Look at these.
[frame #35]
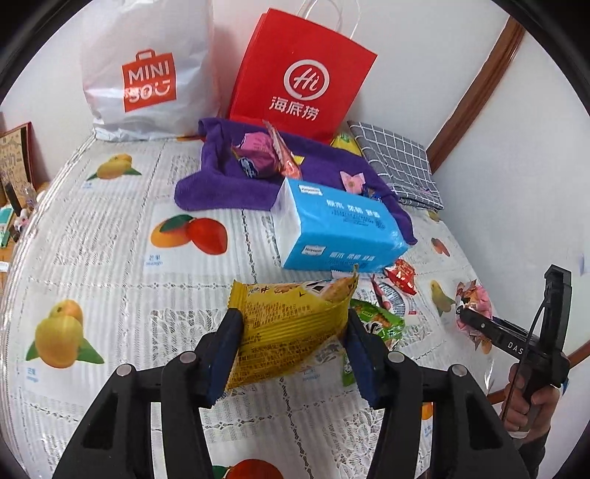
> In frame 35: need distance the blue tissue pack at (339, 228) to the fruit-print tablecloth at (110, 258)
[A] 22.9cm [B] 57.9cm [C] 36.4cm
A
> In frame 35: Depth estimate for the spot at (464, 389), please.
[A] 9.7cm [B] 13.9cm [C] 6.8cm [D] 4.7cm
D
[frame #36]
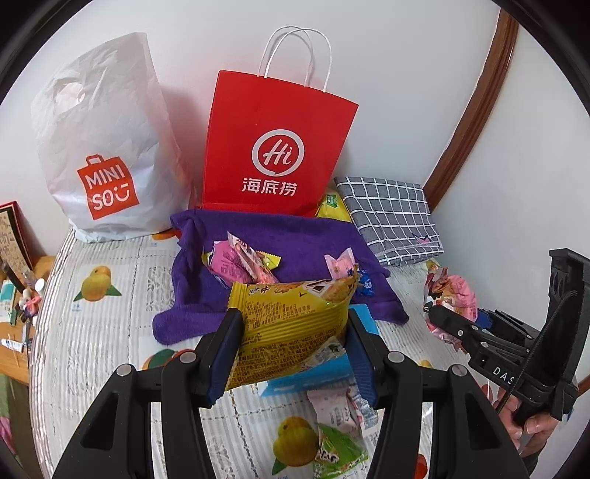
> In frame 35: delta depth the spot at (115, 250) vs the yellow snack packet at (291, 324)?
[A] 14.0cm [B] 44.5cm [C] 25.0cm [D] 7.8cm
D
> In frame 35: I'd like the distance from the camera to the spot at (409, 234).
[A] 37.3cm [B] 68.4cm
A
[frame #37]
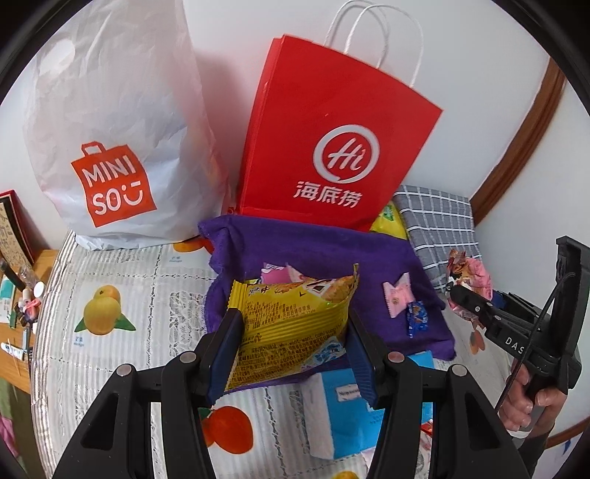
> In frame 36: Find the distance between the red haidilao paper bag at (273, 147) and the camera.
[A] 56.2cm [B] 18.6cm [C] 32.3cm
C
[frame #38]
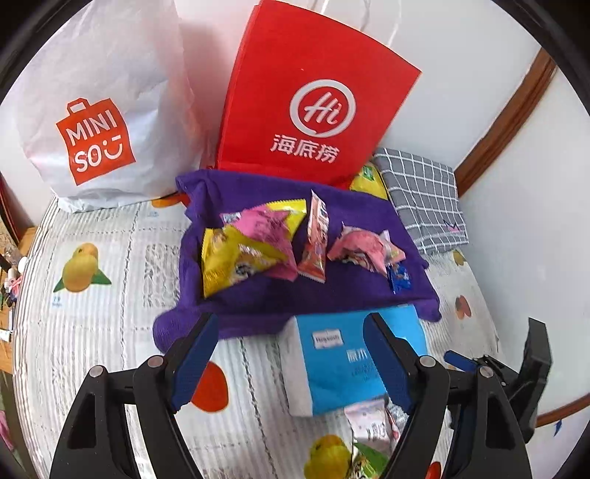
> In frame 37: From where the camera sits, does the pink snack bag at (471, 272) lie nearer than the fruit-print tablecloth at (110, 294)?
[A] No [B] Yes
B
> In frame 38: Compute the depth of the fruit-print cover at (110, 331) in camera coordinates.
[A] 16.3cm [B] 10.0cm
A
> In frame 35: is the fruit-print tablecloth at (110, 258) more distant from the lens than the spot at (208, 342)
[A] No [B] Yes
B
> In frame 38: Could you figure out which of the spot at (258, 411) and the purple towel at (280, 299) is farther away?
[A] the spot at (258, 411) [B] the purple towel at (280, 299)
B
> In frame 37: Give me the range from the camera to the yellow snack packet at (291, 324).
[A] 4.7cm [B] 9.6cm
B
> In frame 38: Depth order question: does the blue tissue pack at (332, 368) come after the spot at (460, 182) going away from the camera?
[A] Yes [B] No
B
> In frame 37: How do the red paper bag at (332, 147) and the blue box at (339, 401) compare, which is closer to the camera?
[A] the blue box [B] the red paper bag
A
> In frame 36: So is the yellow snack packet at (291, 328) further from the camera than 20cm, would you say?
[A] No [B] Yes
A
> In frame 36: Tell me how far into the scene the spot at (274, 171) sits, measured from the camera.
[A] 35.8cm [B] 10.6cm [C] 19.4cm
A
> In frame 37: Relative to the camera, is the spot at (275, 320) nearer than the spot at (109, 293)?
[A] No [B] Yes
B
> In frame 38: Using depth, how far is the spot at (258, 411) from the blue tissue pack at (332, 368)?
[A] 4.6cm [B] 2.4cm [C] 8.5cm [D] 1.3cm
C
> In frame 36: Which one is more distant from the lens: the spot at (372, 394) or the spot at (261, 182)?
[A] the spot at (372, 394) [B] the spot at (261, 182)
B
